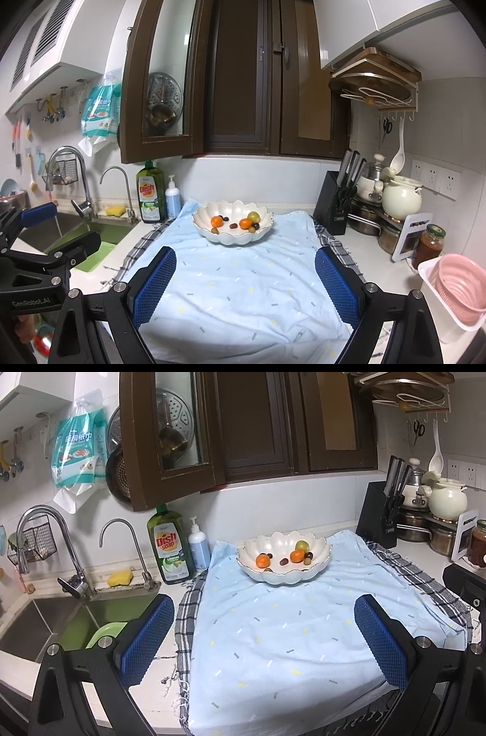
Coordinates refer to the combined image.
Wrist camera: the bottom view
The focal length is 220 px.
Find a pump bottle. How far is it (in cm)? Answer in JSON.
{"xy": [199, 549], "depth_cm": 66.7}
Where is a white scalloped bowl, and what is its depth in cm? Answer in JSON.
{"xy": [317, 548], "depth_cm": 68.9}
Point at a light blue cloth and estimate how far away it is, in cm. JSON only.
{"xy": [295, 633], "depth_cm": 40.9}
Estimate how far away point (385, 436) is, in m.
0.781
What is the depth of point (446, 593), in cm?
41.3
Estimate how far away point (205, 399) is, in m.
0.563
